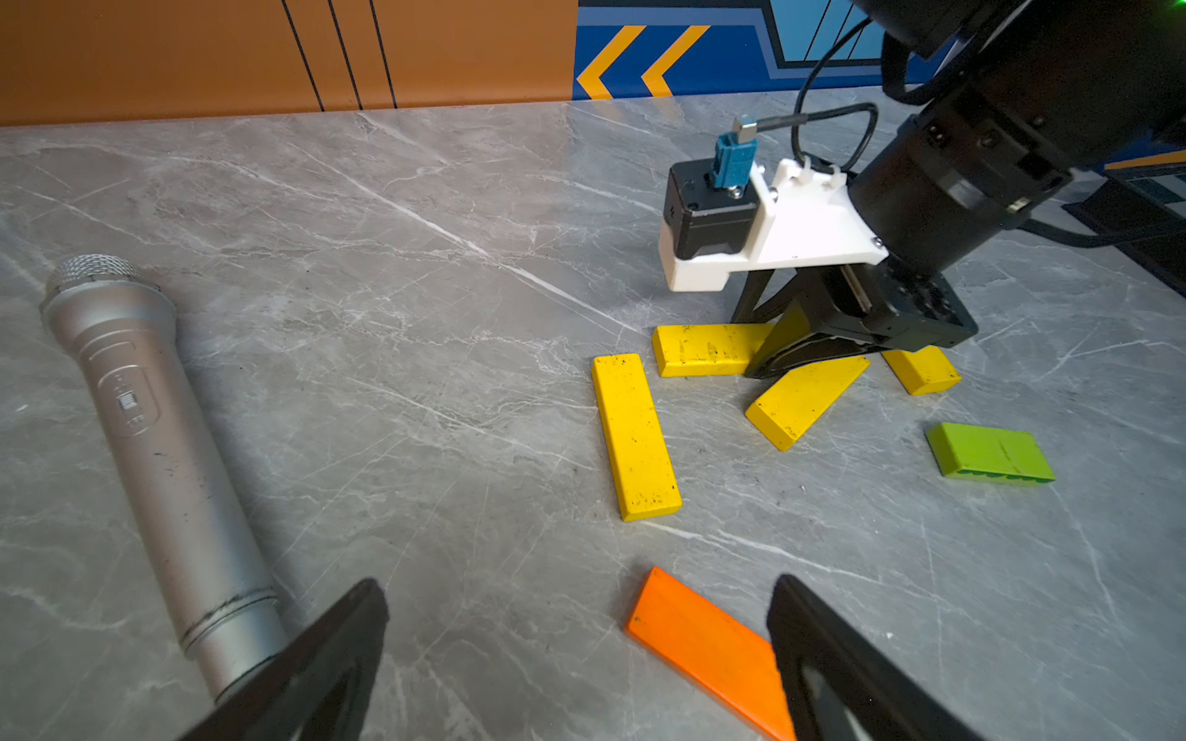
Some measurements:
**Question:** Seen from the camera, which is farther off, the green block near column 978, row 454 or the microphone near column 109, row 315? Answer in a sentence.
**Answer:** Of the green block near column 978, row 454 and the microphone near column 109, row 315, the one farther from the camera is the green block.

